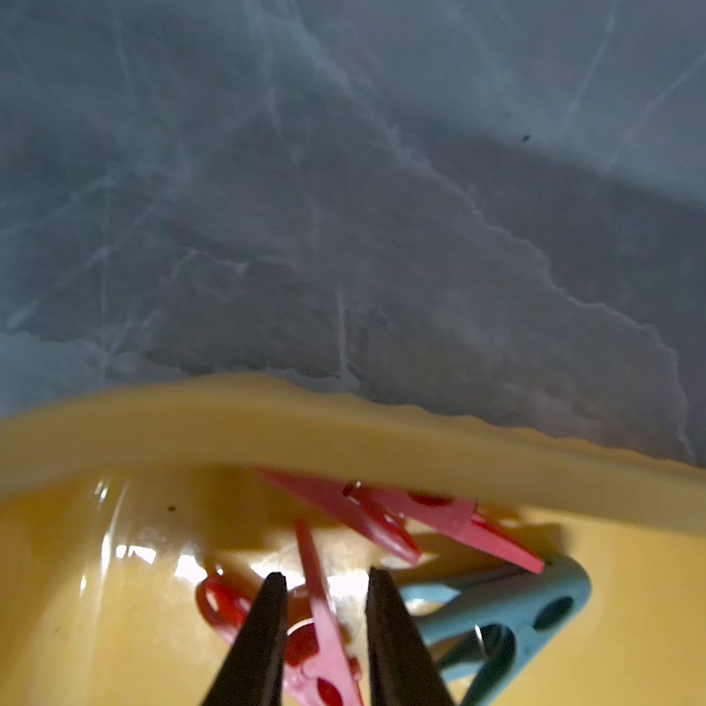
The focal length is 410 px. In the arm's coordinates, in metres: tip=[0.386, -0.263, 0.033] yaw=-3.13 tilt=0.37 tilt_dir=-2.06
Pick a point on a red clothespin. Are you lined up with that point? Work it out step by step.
Red clothespin: pixel (322, 670)
Where the gripper would land: (325, 554)
Error right in the picture ~ -0.001 m
Error up in the picture ~ -0.029 m
Picture right, in the arm's axes = (cos(yaw), sin(yaw)) = (cos(-3.13), sin(-3.13)) = (-1.000, -0.012)
Picture up, in the arm's axes = (-sin(yaw), cos(yaw)) = (0.012, -1.000)
Move = error right * picture right + error up * picture up = -0.001 * (-1.000, -0.012) + (-0.029) * (0.012, -1.000) = (0.001, 0.029) m
Target = tip + move = (0.386, -0.263) + (0.001, 0.029) = (0.387, -0.234) m
Distance to move = sqrt(0.001**2 + 0.029**2) = 0.029 m
Lined up (within 0.02 m)? 0.029 >= 0.02, so no
